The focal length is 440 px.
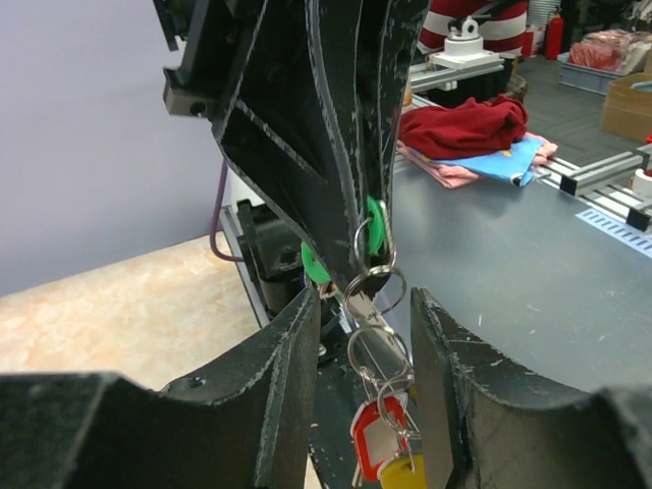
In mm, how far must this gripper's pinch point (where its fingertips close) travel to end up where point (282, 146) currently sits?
62

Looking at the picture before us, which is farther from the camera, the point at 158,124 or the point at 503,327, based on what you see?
the point at 158,124

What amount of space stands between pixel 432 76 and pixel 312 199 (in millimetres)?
1207

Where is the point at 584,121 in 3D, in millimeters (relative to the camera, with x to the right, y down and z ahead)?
(1805, -859, 2909)

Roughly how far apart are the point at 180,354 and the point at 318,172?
42.0 cm

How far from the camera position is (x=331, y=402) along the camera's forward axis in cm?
42.2

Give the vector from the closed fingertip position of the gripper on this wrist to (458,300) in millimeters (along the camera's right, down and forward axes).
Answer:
(145, 46, 362)

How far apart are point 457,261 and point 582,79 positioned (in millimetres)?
3690

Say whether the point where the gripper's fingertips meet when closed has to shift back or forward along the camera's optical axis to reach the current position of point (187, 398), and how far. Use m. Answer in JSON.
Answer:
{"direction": "back", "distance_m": 0.083}

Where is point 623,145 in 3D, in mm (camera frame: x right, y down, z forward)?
(1828, -611, 2529)

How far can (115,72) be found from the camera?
24.50 inches

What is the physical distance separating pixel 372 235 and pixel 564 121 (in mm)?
3378

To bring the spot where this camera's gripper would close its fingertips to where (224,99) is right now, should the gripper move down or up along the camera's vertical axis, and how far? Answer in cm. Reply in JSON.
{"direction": "up", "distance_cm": 7.3}

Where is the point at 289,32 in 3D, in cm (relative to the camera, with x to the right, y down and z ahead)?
(-1.2, -7.1, 14.8)

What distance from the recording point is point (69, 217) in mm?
692

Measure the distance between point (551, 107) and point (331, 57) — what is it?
3671 mm

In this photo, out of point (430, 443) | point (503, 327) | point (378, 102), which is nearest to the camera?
point (430, 443)

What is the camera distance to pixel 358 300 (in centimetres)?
15.3

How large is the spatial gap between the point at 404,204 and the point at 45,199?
21.01 inches

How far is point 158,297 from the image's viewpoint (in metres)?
0.61

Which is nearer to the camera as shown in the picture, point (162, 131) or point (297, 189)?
point (297, 189)

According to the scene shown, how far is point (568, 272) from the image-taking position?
517 mm

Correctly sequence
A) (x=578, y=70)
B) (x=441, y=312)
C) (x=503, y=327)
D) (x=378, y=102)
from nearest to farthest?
(x=441, y=312) → (x=378, y=102) → (x=503, y=327) → (x=578, y=70)

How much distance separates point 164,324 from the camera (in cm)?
56.0

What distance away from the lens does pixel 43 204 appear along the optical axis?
2.200 ft

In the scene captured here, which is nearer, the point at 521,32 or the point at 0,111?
the point at 0,111

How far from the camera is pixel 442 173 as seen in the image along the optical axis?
73.5 cm
